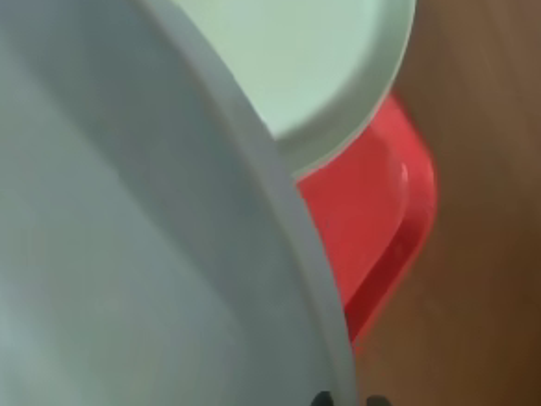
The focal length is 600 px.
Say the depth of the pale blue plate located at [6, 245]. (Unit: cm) It's roughly 12.2 centimeters from the lens.
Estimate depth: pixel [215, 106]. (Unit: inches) It's 3.7 inches away.
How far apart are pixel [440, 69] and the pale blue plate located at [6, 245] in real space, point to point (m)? Best guess: 0.334 meters.
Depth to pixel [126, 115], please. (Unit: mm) That's 103 millimeters.
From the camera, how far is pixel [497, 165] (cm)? 46.1 centimeters from the camera.
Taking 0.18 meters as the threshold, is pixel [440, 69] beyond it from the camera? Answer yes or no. Yes.
